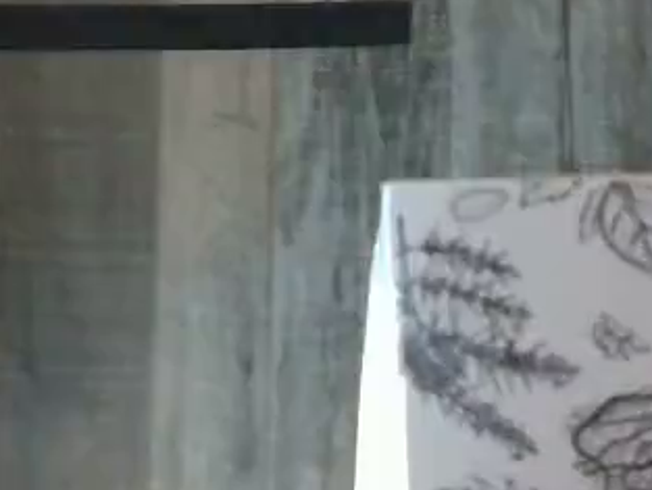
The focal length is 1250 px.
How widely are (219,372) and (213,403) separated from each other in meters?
0.01

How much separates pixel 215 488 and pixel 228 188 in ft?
0.39

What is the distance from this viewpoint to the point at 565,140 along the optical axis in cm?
50.6

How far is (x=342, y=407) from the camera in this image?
1.658 feet

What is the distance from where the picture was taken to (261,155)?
0.51 metres

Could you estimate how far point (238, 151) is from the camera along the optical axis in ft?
1.67

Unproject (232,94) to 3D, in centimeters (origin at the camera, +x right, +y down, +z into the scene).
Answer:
(-3.8, -6.1, 51.1)

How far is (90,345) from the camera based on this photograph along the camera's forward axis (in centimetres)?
51.0

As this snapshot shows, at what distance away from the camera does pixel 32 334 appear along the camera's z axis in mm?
511

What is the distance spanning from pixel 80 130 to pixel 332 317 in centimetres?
12.8

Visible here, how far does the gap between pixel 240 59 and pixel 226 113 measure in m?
0.02

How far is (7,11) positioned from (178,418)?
17.9cm

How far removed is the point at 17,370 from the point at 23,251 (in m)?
0.05

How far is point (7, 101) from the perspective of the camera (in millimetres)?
514

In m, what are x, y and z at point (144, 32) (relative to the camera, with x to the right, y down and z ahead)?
(-0.074, -0.087, 0.512)

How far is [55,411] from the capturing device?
509 mm

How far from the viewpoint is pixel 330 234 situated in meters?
0.51

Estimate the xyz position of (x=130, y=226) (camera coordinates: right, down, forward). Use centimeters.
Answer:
(-7.9, -0.8, 51.1)
